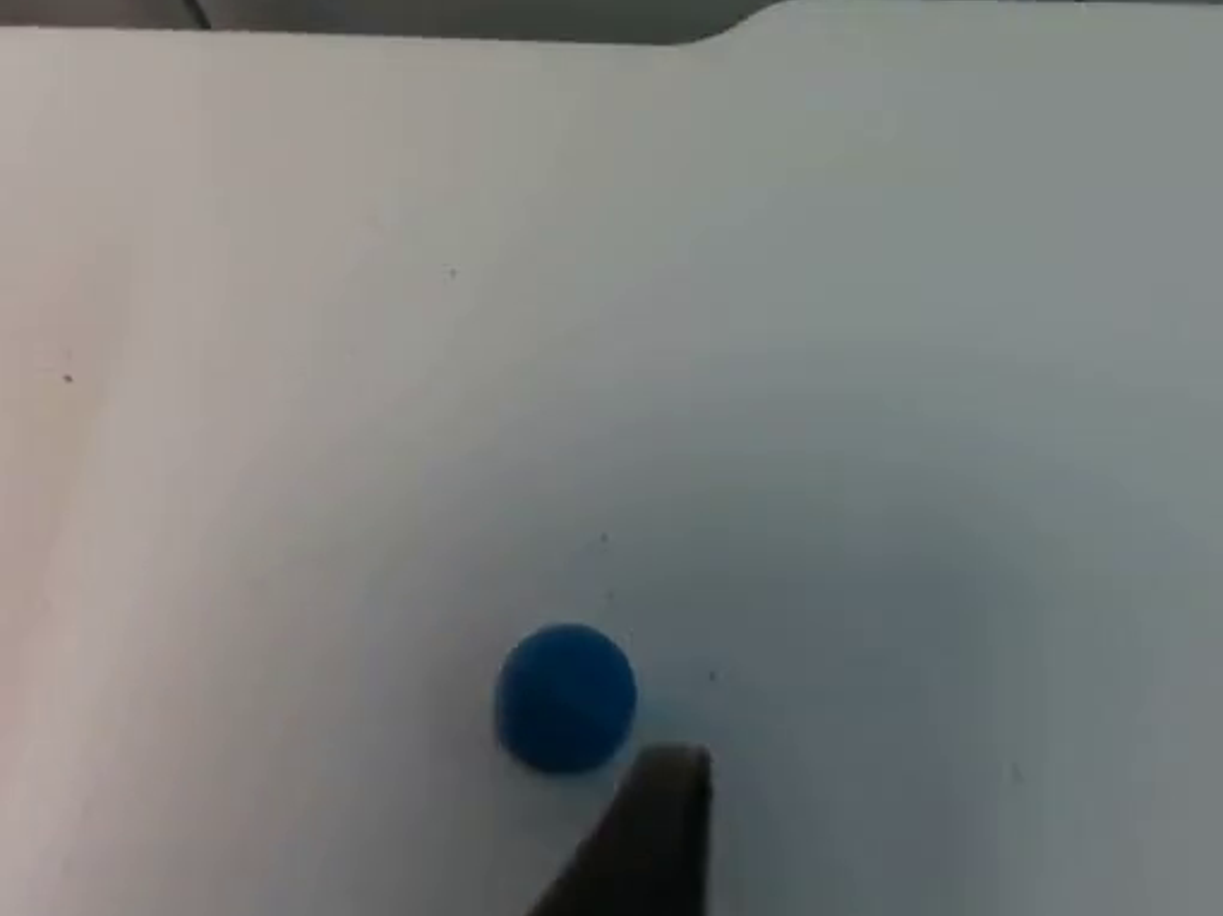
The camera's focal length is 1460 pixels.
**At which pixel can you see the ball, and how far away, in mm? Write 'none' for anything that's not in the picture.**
569,696, 423 mm

